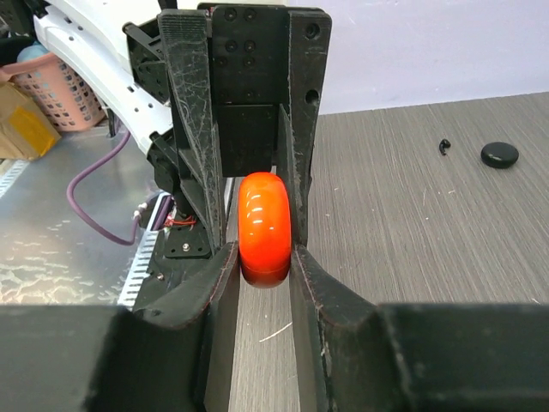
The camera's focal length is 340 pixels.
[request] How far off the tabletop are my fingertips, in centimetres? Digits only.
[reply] 25.1
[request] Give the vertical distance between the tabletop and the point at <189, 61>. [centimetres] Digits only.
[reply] 30.9
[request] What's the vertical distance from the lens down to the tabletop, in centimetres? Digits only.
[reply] 37.0
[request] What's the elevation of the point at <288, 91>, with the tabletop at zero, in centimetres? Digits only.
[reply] 28.7
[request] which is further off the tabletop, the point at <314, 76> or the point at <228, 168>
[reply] point at <314, 76>
